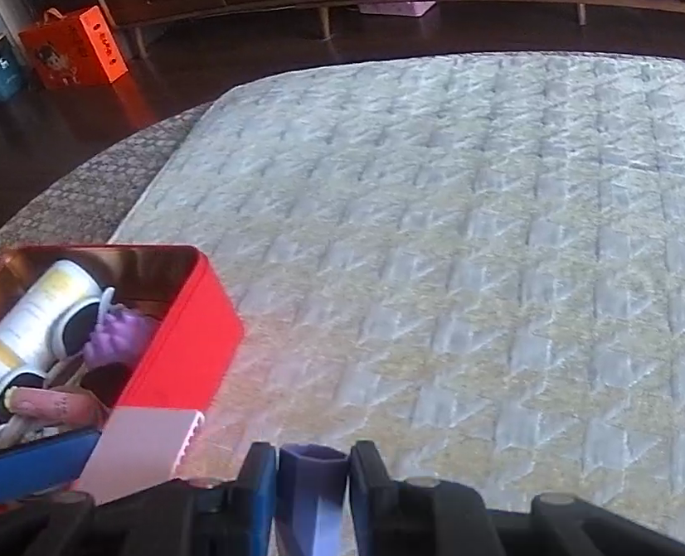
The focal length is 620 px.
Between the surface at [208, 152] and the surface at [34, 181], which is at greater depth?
surface at [34, 181]
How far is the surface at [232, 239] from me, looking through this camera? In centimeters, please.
45
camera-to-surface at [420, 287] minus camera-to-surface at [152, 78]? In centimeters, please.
-171
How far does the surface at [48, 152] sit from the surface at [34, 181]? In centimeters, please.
17
